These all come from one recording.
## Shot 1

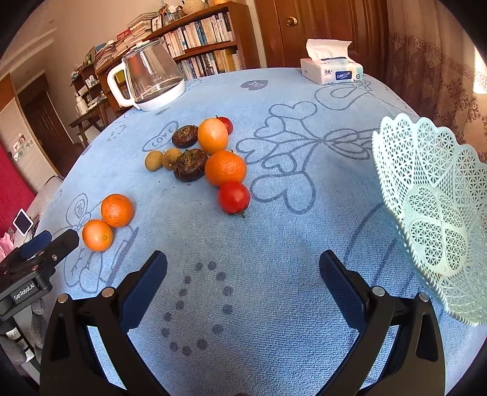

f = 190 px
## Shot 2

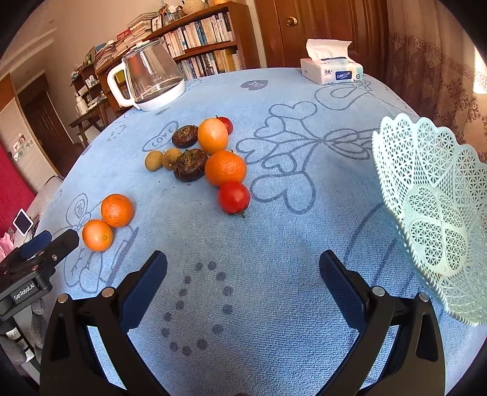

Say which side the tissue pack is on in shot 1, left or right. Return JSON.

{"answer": "right"}

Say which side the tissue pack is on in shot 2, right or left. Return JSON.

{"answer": "right"}

